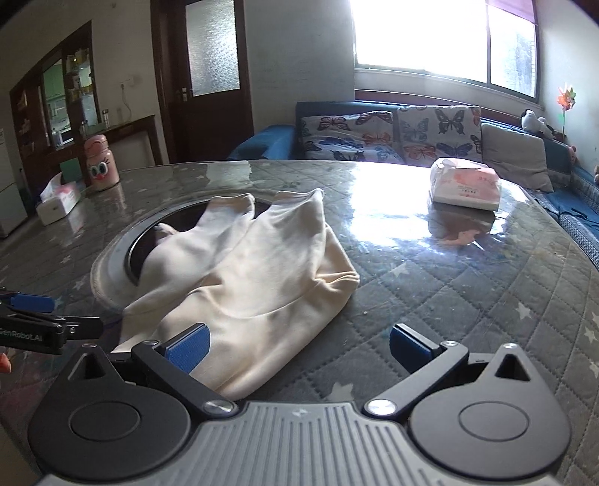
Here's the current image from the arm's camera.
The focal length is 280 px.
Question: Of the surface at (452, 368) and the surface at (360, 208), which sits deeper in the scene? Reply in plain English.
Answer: It would be the surface at (360, 208).

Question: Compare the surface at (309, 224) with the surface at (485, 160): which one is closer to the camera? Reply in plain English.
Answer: The surface at (309, 224) is the nearer one.

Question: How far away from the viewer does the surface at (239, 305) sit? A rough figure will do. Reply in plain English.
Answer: 21 cm from the camera.

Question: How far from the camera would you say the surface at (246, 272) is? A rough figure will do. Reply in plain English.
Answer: Maybe 26 cm.

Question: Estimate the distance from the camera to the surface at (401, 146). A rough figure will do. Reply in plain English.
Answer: 161 cm.

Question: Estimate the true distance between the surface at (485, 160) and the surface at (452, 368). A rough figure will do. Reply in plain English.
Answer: Just about 201 cm.

